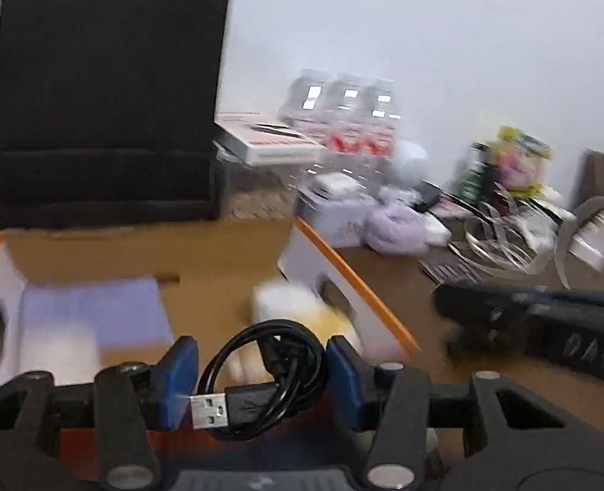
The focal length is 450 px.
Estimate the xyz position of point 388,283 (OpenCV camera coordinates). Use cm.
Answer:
(10.9, 4.8, 55.3)

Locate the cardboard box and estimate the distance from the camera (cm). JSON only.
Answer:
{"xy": [214, 265], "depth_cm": 48.3}

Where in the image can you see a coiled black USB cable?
(268, 384)

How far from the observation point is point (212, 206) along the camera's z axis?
530mm

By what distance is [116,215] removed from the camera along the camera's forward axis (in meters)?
0.482

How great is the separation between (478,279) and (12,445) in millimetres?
625

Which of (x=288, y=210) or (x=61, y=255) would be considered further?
(x=288, y=210)

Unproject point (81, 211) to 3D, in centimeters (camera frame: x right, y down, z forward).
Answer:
(-25.0, -3.8, 46.0)

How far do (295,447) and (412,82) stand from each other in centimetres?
61.6

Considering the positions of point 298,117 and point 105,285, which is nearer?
point 105,285

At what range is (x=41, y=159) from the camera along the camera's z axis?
0.414m

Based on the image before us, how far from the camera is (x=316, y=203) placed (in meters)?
0.582

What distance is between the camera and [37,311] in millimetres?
362

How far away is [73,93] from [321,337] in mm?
346

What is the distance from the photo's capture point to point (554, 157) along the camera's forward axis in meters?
0.978

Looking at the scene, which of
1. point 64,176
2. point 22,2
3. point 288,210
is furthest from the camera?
point 288,210

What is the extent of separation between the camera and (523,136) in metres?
0.844

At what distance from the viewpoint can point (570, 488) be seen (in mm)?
52

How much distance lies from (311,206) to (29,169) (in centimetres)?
35.7
